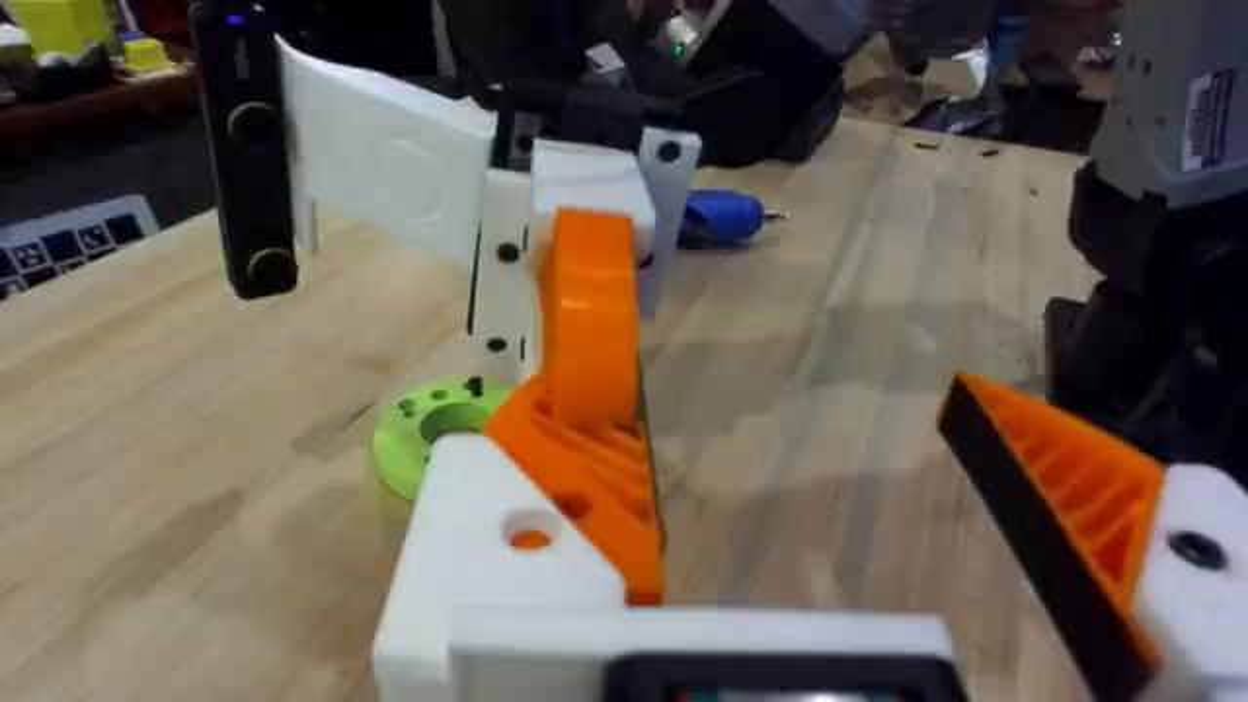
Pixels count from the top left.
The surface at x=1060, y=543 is nineteen centimetres above the work surface.
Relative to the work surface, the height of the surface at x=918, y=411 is zero centimetres.
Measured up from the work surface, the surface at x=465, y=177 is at eighteen centimetres.
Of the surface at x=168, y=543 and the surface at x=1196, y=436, the surface at x=168, y=543 is lower.
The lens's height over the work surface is twenty-nine centimetres.
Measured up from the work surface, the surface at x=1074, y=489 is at nineteen centimetres.
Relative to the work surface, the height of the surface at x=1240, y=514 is eighteen centimetres.
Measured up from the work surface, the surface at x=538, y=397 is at eighteen centimetres.
